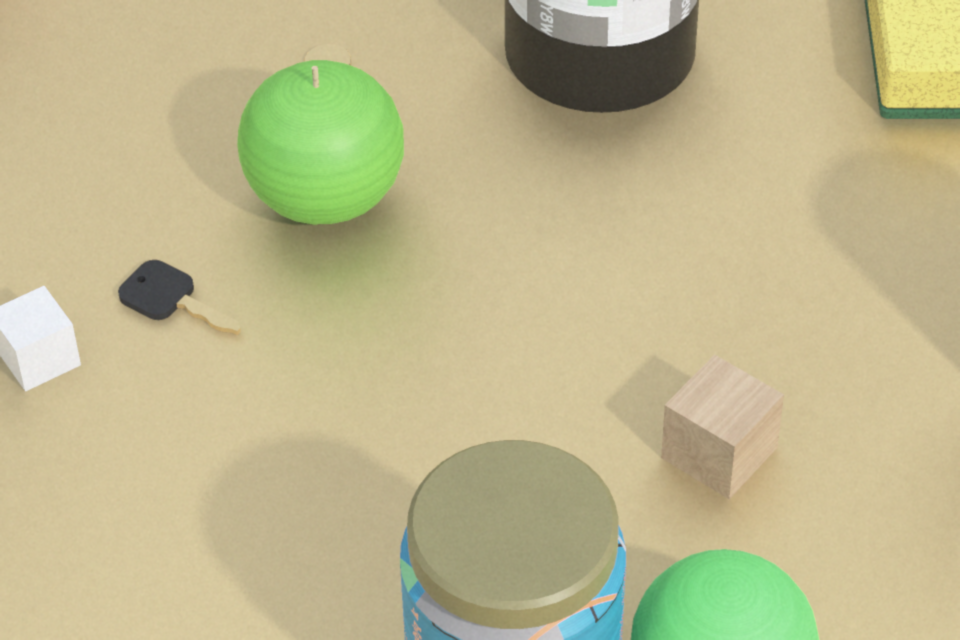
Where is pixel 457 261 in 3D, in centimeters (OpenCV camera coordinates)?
(-1.0, -2.5, 104.2)

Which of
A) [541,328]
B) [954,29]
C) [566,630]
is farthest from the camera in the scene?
[954,29]

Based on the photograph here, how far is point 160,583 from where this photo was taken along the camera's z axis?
933 mm

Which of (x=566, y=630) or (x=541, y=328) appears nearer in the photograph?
(x=566, y=630)

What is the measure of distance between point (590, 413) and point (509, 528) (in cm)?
17.9

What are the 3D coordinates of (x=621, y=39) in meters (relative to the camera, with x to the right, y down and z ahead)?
(0.062, -0.122, 1.069)

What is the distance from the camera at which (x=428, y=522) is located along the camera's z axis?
0.81 m

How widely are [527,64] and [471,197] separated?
7.4cm

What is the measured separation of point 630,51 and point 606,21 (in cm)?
2.2

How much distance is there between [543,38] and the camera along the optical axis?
1.08m

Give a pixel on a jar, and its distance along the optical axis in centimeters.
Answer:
[513, 549], 80.7 centimeters

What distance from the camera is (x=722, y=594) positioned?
33.28 inches

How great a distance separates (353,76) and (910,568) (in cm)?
30.8

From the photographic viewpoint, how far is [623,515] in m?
0.95

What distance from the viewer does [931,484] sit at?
0.96 meters

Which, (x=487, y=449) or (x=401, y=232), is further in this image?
(x=401, y=232)

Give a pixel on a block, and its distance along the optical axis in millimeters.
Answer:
(36, 339), 982 millimeters

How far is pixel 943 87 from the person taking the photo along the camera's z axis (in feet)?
3.54

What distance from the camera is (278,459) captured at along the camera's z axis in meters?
0.97
